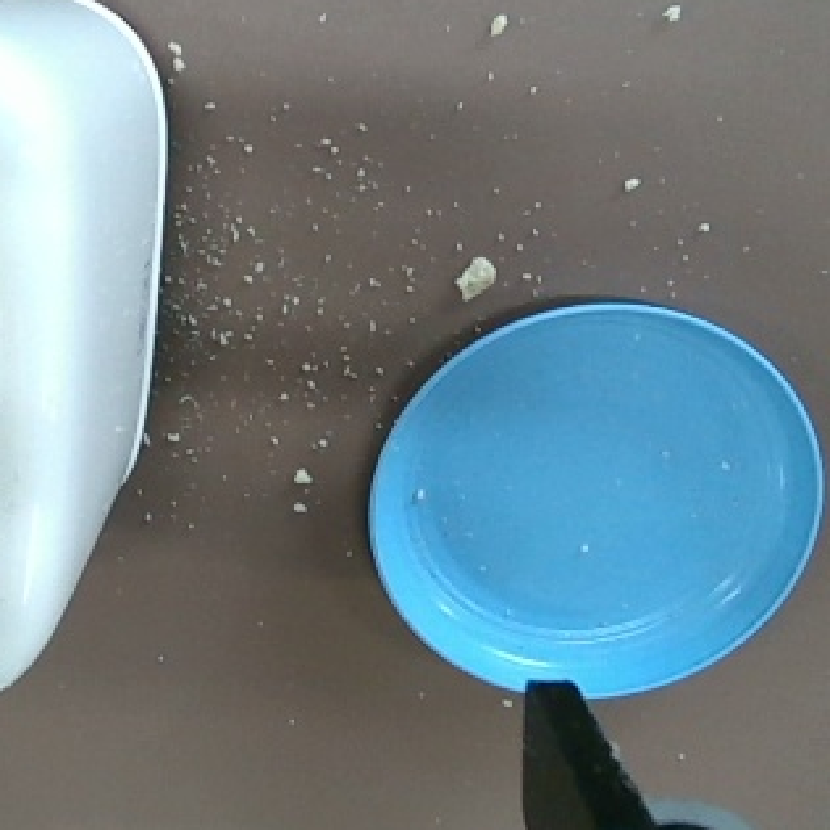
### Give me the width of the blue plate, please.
about 19.7 centimetres

